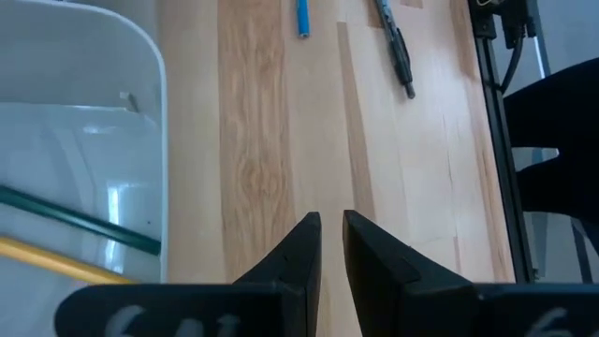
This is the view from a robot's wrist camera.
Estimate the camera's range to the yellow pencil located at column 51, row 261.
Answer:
14.7 cm
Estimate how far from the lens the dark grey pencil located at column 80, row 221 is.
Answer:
15.5 cm
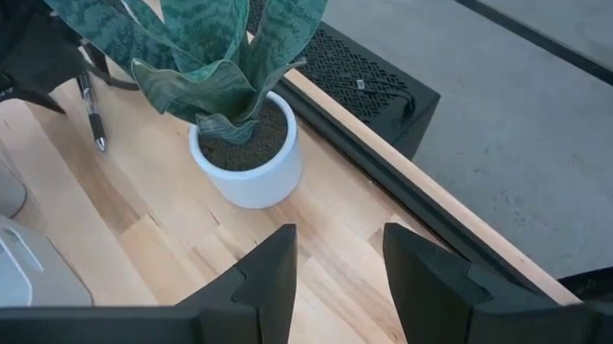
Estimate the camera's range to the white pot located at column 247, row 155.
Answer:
29.1 cm
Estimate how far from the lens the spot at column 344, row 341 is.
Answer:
28.5 cm
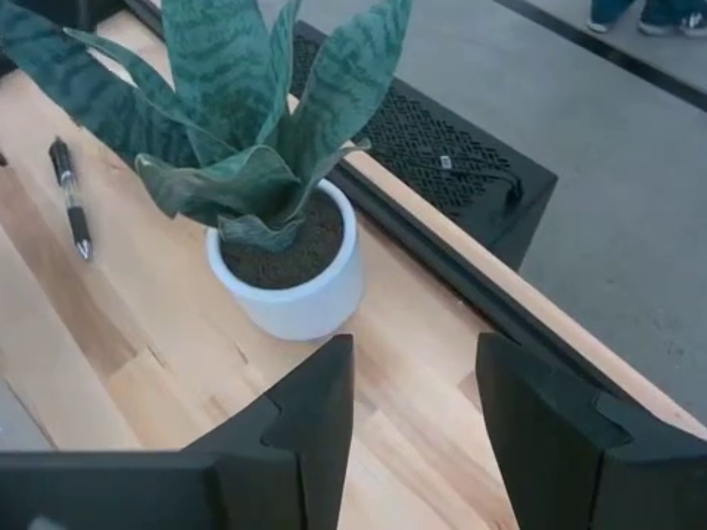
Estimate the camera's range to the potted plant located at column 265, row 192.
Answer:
22.0 cm
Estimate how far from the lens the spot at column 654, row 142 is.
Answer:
149.4 cm
